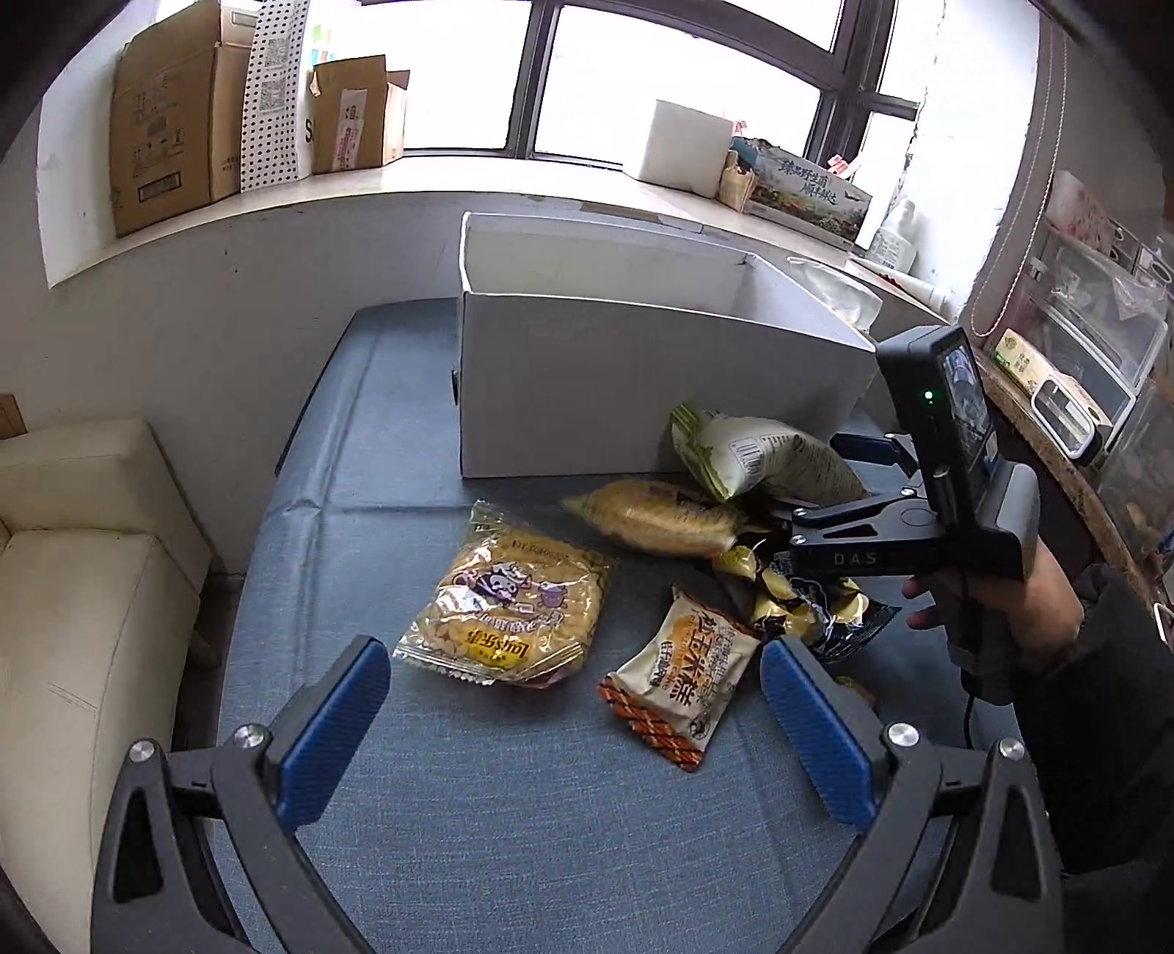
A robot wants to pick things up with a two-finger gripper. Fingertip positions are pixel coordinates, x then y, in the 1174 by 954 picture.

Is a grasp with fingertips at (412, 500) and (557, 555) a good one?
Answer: No

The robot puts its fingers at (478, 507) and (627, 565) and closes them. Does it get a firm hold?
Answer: No

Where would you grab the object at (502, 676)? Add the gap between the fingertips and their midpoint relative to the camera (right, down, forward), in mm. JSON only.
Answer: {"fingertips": [[436, 573], [606, 633]], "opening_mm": 90, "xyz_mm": [-29, 46, 216]}

